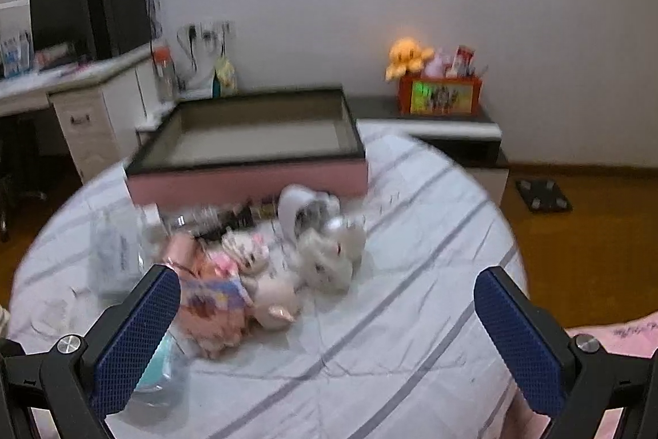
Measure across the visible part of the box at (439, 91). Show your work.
Real size ≈ 14.9 cm
Edges: (439, 115), (440, 77)
Size in the image = sqrt((440 - 439)^2 + (115 - 77)^2) = 38 px
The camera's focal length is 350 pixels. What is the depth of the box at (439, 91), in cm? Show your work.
Distance from the camera = focal length * real size / size in the image = 350 * 14.9 / 38 = 137.2 cm
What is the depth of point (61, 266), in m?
0.293
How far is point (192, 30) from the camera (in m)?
1.457
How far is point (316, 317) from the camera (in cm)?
25.8
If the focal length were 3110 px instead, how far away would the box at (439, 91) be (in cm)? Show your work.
Distance from the camera = focal length * real size / size in the image = 3110 * 14.9 / 38 = 1219.4 cm
